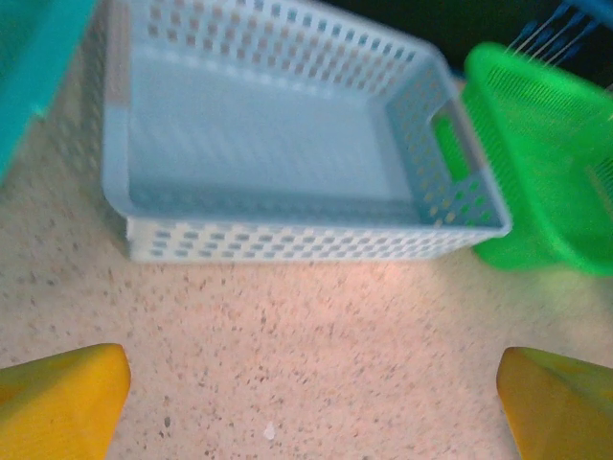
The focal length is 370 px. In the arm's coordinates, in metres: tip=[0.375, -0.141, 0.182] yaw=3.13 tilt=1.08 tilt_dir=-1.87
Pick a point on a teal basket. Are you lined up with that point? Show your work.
Teal basket: at (41, 31)
Going straight down, the gripper lands at: (183, 412)
Error right in the picture ≈ -0.109 m
Error up in the picture ≈ 0.140 m
Picture right, in the arm's axes = (cos(yaw), sin(yaw)) = (cos(3.13), sin(3.13)) = (-1.000, 0.012)
Picture up, in the arm's axes = (-sin(yaw), cos(yaw)) = (-0.012, -1.000)
Move = error right × picture right + error up × picture up = -0.109 × (-1.000, 0.012) + 0.140 × (-0.012, -1.000) = (0.107, -0.141) m
New position = tip + move = (0.375, -0.141) + (0.107, -0.141) = (0.482, -0.282) m
Length of the move = √(0.107² + (-0.141)²) = 0.177 m
Lined up (within 0.02 m)? 0.177 ≥ 0.02, so no
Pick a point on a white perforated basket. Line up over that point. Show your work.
White perforated basket: at (269, 125)
Going straight down, the gripper lands at: (183, 412)
Error right in the picture ≈ 0.032 m
Error up in the picture ≈ 0.237 m
Picture right, in the arm's axes = (cos(yaw), sin(yaw)) = (cos(3.13), sin(3.13)) = (-1.000, 0.012)
Picture up, in the arm's axes = (-sin(yaw), cos(yaw)) = (-0.012, -1.000)
Move = error right × picture right + error up × picture up = 0.032 × (-1.000, 0.012) + 0.237 × (-0.012, -1.000) = (-0.035, -0.237) m
New position = tip + move = (0.375, -0.141) + (-0.035, -0.237) = (0.340, -0.378) m
Length of the move = √((-0.035)² + (-0.237)²) = 0.240 m
Already lined up (within 0.02 m)? 0.240 ≥ 0.02, so no
